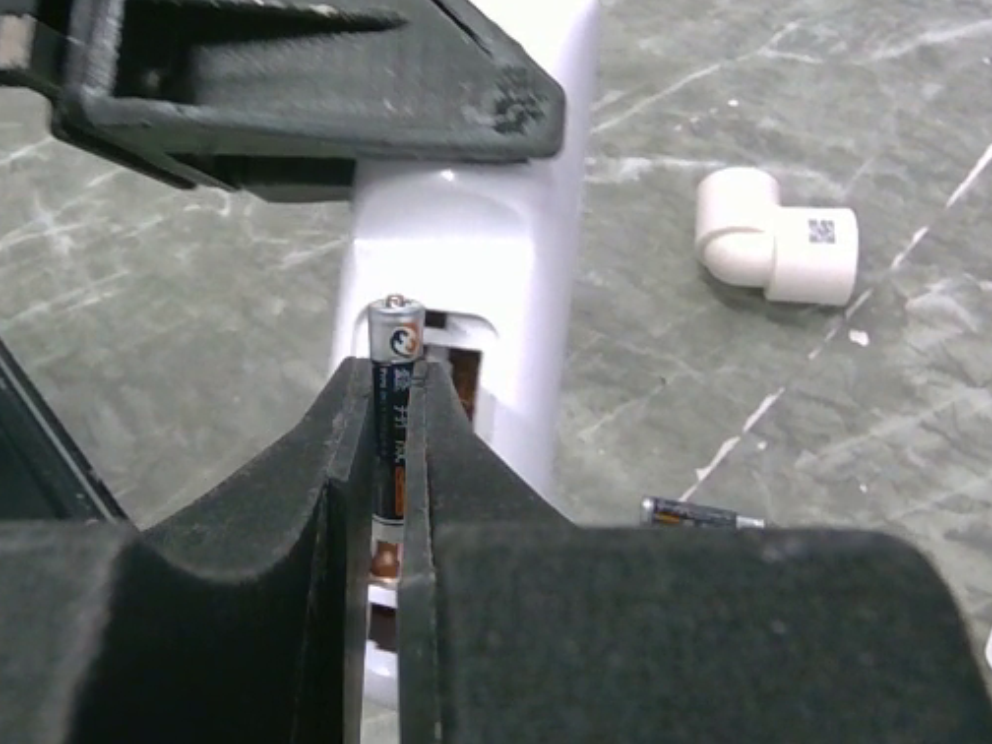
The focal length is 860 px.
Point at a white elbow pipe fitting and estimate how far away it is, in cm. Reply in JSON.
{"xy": [774, 247], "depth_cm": 32.3}
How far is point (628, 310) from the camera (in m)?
0.355
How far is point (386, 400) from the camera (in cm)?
12.1
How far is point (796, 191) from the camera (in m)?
0.371
